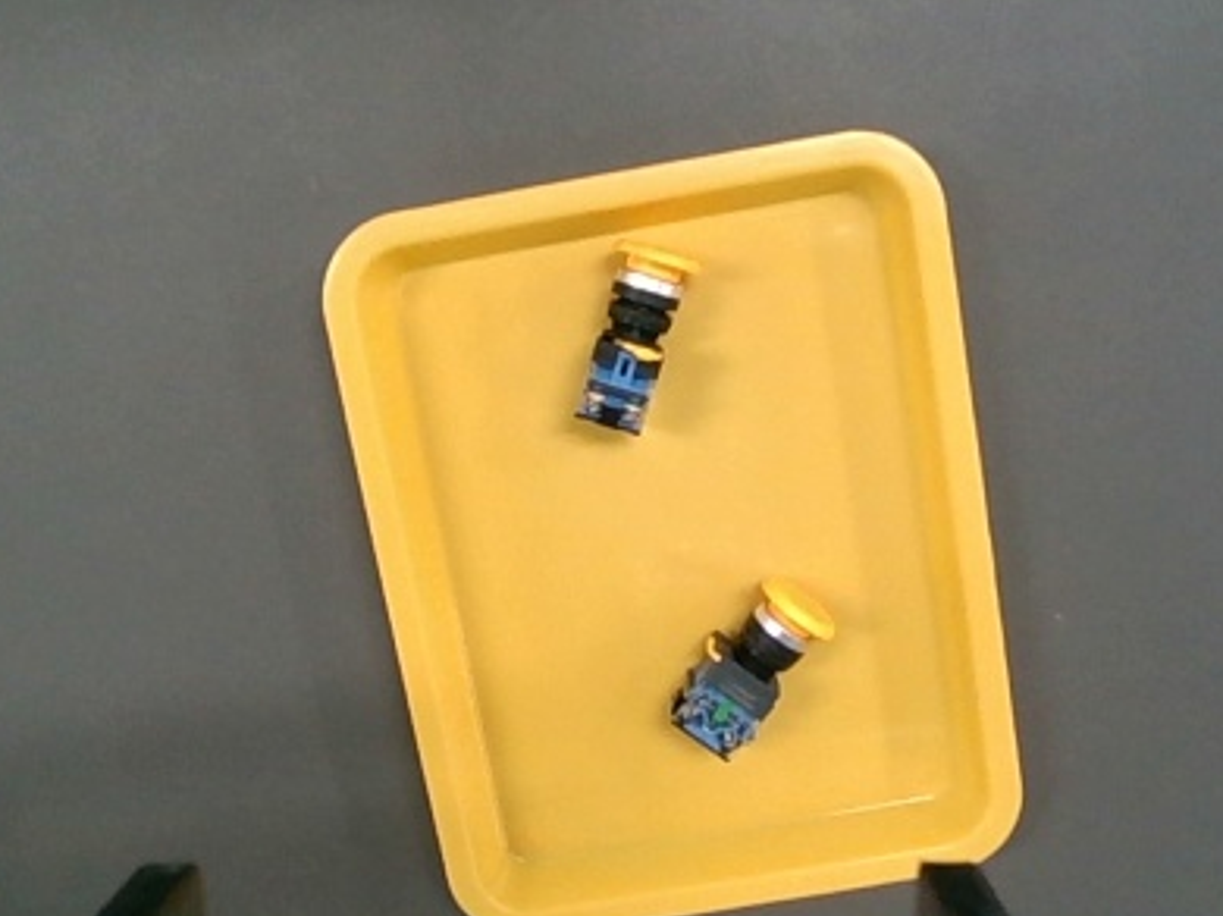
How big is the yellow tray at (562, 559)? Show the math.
Physical span ≈ 33.0 cm
Edges: (620, 175), (747, 904)
Span in the image = sqrt((747 - 620)^2 + (904 - 175)^2) = 740 px
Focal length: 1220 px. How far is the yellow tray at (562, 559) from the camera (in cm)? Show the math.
Distance = focal length * physical span / span in the image = 1220 * 33.0 / 740 = 54.4 cm
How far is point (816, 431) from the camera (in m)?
0.55
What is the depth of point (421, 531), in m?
0.54
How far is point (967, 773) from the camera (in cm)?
56.3
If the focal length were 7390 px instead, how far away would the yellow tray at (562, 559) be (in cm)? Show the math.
Distance = focal length * physical span / span in the image = 7390 * 33.0 / 740 = 329.6 cm
